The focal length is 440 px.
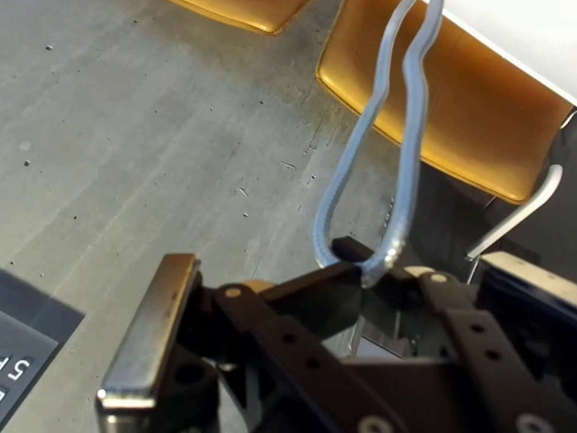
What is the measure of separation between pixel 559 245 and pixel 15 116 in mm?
1498

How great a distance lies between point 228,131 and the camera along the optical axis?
65.2cm

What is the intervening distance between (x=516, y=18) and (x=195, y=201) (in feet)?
1.759

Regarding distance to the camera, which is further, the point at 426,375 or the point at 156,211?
the point at 156,211

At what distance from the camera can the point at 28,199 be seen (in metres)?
0.485

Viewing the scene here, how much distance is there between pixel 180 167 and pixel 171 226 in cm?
9.3

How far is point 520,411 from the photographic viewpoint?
2.90 inches

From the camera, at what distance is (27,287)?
17.17 inches

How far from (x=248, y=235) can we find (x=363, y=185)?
221mm

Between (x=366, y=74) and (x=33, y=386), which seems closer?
(x=33, y=386)

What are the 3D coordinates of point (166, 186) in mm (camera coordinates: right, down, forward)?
(-158, -38, 562)

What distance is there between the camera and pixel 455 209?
5.148 ft

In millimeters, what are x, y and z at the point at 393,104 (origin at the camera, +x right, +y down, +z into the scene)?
(148, -158, 629)

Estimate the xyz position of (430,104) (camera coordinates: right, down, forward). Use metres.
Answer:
(0.206, -0.162, 0.650)

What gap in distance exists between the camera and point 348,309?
146mm

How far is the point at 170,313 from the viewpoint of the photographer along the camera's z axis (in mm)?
107

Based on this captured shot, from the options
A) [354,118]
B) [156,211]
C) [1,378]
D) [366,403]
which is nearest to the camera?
[366,403]

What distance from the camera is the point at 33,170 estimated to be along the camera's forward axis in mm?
506

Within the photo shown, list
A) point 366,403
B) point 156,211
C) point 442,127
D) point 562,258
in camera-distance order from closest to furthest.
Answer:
point 366,403 < point 156,211 < point 442,127 < point 562,258

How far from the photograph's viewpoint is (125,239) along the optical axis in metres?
0.503

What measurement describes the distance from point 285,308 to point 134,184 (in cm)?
46.8

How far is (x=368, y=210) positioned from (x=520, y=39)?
32.0 cm

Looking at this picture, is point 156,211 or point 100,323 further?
point 156,211
